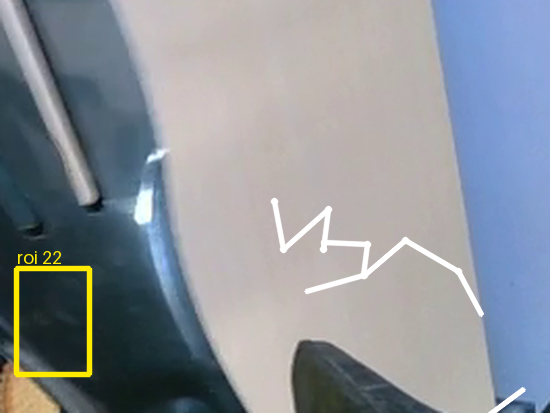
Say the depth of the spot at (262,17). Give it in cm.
53.8 centimetres
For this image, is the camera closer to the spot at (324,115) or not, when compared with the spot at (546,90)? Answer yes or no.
yes
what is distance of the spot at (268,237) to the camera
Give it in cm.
54.4 centimetres
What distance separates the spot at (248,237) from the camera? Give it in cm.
52.9 centimetres
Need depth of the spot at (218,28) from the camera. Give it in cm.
50.9 centimetres
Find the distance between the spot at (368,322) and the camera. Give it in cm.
62.6 centimetres
